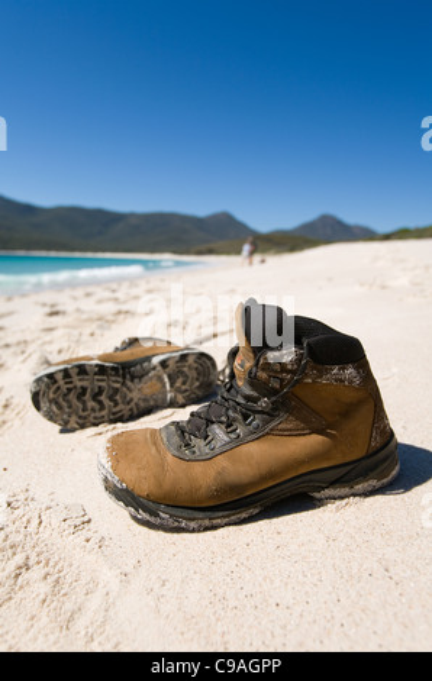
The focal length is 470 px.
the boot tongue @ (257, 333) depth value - 46.3 centimeters
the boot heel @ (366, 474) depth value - 47.9 centimeters
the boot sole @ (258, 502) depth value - 46.0 centimeters
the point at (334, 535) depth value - 43.5 centimeters
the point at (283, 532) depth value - 44.6 centimeters
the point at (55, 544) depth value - 44.4 centimeters
